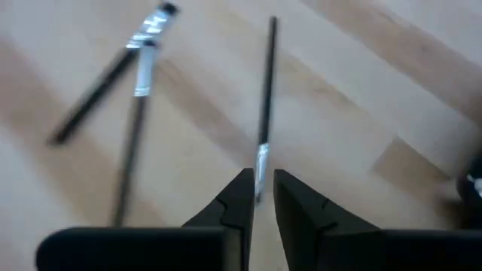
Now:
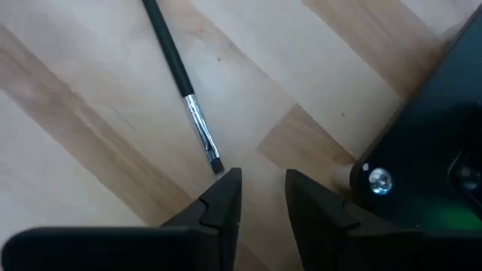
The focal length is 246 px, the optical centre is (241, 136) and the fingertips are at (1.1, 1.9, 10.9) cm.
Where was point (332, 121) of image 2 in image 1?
[427, 148]
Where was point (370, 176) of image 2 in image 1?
[477, 185]
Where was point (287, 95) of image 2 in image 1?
[389, 130]
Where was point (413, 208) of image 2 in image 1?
out of view
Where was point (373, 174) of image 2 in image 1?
[479, 184]
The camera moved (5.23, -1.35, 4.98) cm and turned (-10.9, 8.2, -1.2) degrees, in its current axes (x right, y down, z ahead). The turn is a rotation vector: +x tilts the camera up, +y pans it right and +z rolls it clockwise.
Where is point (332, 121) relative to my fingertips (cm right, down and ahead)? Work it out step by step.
Match in image 1: (427, 148)
Lens distortion: small
Corrected for the turn = (427, 148) rotated by (10.9, -8.2, 1.2) degrees = (378, 105)
Disparity in x = 378 - 332 = 46 px
Pixels from centre = 378 - 241 = 137 px
Depth = (focal length * move right - pixels from centre * move ahead) / disparity = (246 * 5.23 - 137 * 4.98) / 46 = (1286.58 - 682.26) / 46 = 604.32 / 46 = 13.1 cm
Right of the camera = (x - centre x) * depth / focal length = (332 - 241) * 13.1 / 246 = 4.8 cm
Down from the camera = (y - centre y) * depth / focal length = (121 - 136) * 13.1 / 246 = -0.8 cm
Offset = (right, down, depth) - fingertips = (4.8, -0.8, 13.1) - (1.1, 1.9, 10.9) = (3.7, -2.7, 2.2) cm
Between the fingers? no
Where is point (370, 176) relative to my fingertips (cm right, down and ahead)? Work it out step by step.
Match in image 1: (477, 185)
Lens distortion: small
Corrected for the turn = (477, 185) rotated by (10.9, -8.2, 1.2) degrees = (413, 139)
Disparity in x = 413 - 370 = 43 px
Pixels from centre = 413 - 241 = 172 px
Depth = (focal length * move right - pixels from centre * move ahead) / disparity = (246 * 5.23 - 172 * 4.98) / 43 = (1286.58 - 856.56) / 43 = 430.02 / 43 = 10.0 cm
Right of the camera = (x - centre x) * depth / focal length = (370 - 241) * 10.0 / 246 = 5.2 cm
Down from the camera = (y - centre y) * depth / focal length = (176 - 136) * 10.0 / 246 = 1.6 cm
Offset = (right, down, depth) - fingertips = (5.2, 1.6, 10.0) - (1.1, 1.9, 10.9) = (4.1, -0.3, -0.9) cm
Between the fingers? maybe
